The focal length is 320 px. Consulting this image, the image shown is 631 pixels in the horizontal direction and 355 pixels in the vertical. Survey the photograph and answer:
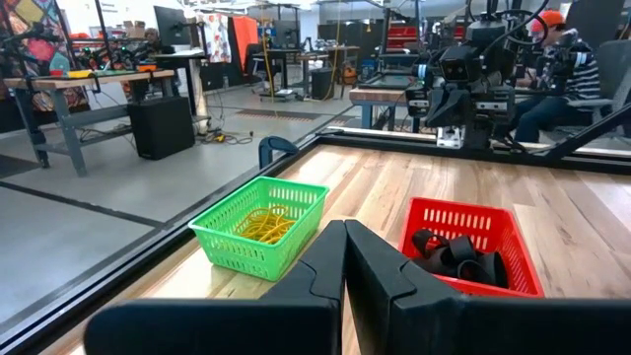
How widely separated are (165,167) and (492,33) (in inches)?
127.88

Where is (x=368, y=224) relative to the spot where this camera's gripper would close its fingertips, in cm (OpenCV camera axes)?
(6.1, 4.3, 34.0)

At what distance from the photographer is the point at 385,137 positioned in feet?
2.682

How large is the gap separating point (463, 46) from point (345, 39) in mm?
4953

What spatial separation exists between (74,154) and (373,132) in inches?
126.79

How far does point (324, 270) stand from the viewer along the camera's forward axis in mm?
69

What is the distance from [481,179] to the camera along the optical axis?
59.1cm

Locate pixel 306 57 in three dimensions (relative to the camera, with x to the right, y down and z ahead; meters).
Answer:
(-0.184, -1.961, 5.099)

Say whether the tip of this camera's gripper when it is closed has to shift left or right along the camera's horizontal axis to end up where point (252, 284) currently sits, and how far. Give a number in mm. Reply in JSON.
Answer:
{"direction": "left", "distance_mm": 79}

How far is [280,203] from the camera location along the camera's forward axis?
1.504 feet

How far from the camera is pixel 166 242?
386mm

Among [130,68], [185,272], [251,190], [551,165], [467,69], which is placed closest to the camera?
[185,272]

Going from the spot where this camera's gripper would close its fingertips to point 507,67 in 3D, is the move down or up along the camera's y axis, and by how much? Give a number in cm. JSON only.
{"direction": "up", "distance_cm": 21.5}

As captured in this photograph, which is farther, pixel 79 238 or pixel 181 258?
pixel 79 238

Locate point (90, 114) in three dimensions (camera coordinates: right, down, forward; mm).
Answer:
(-2219, -639, 3086)

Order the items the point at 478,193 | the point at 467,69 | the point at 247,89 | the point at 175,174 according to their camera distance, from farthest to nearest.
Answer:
1. the point at 247,89
2. the point at 175,174
3. the point at 478,193
4. the point at 467,69

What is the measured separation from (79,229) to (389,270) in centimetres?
262.0

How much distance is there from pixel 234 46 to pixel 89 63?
2302 mm

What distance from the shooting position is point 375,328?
7.0cm

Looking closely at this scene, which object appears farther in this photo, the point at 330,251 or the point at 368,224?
the point at 368,224

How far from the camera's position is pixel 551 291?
1.060 ft

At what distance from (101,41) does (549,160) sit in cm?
412.7

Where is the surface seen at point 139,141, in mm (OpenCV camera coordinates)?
(-1917, -419, 3418)

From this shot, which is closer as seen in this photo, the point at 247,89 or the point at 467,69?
the point at 467,69

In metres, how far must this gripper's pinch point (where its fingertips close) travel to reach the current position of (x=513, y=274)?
0.266

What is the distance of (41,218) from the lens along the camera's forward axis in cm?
225.7

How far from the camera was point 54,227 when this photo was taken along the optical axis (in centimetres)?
214.2
